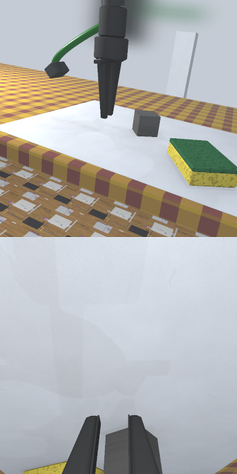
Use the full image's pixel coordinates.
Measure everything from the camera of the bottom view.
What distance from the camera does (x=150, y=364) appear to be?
0.114 meters

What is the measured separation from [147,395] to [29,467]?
0.221m

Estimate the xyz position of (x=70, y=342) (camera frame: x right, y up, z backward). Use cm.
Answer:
(-2.7, 0.7, -10.3)

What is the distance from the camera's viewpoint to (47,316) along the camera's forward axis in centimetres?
9.1

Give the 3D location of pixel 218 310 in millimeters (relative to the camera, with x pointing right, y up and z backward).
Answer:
(50, 22, -88)

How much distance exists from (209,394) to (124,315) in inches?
3.78

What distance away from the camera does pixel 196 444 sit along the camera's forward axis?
0.200 metres

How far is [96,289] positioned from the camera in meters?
0.082

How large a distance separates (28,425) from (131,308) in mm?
150

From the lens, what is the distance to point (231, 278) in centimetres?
7.7

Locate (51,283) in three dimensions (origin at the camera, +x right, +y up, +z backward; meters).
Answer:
(-0.029, 0.032, -0.080)

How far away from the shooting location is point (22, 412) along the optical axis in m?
0.154

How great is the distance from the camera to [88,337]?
10.0 cm

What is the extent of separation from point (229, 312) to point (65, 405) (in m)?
0.130

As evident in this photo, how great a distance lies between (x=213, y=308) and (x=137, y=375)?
61 millimetres

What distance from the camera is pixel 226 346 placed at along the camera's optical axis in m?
0.103

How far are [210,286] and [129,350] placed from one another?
0.052 meters

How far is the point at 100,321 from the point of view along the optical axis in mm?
93
